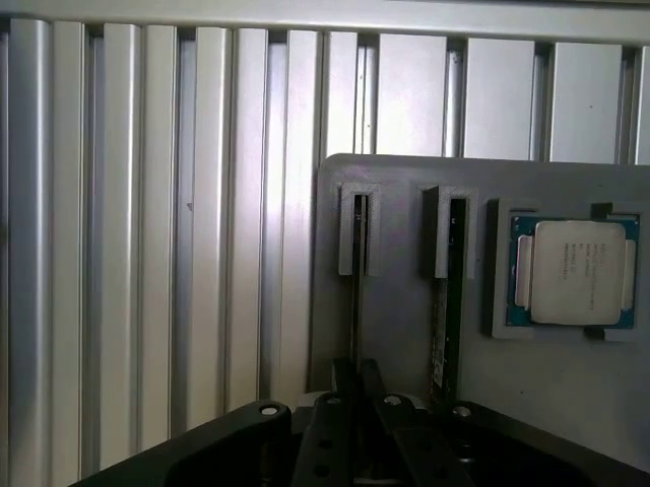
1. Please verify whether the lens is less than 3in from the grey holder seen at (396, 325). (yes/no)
no
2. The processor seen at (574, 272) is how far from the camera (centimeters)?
The processor seen at (574, 272) sits about 16cm away.
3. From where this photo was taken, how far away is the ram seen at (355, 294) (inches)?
Around 7in.
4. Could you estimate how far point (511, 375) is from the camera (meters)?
It's roughly 0.17m from the lens.
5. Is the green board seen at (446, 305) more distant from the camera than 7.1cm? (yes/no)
yes
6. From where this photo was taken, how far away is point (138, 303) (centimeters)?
18cm or so.
